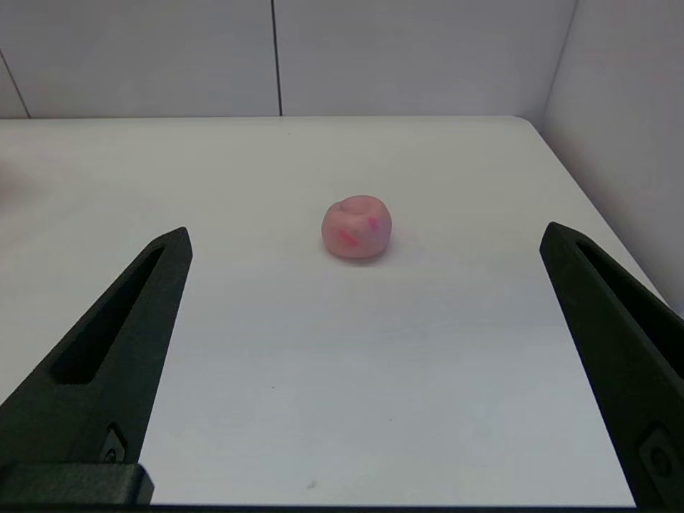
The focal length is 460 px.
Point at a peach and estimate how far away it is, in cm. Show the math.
Position in the image: (356, 227)
Edges: (321, 228), (391, 228)
Size in the image = 391 - 321 = 70 px
Physical size ~ 6.1 cm
Distance from the camera = focal length * physical size / size in the image = 460 * 6.1 / 70 = 40.1 cm
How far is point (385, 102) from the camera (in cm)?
65.6
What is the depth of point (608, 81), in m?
0.500
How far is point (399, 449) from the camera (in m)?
0.282
